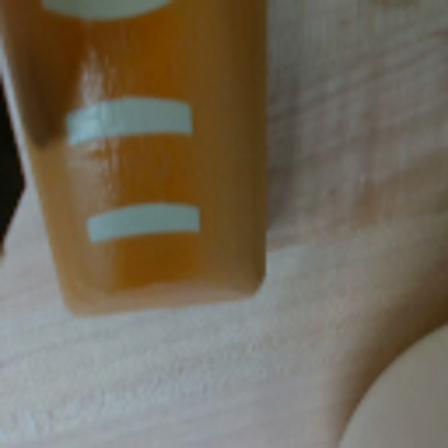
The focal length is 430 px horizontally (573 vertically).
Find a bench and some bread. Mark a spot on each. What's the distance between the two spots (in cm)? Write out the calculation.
Bench: pixel (334, 194), depth: about 10.8 cm
Bread: pixel (148, 148), depth: about 7.5 cm
Difference in the image plane: about 4.1 cm
Depth difference = 10.8 - 7.5 = 3.3 cm
Distance = sqrt(difference in the image plane^2 + depth difference^2) = sqrt(4.1^2 + 3.3^2) = 5.3 cm
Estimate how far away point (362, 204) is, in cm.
10.9
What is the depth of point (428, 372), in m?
0.110
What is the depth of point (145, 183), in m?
0.077
